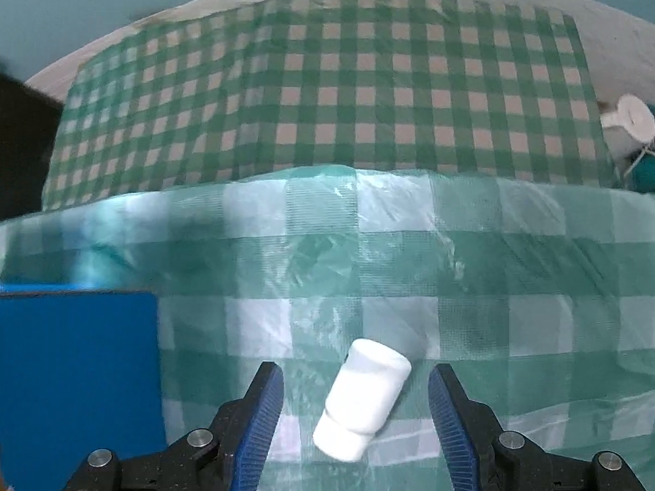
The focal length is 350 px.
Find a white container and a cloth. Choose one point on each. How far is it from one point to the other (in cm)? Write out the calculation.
White container: at (367, 387), depth ≈ 13.8 cm
Cloth: at (626, 322), depth ≈ 14.6 cm
Gap in the image plane ≈ 14.2 cm
Depth gap = 14.6 - 13.8 = 0.8 cm
Distance = √(gap in the image plane² + depth gap²) = √(14.2² + 0.8²) = 14.2 cm
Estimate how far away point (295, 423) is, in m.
0.17
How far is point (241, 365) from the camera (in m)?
0.17
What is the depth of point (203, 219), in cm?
16.9
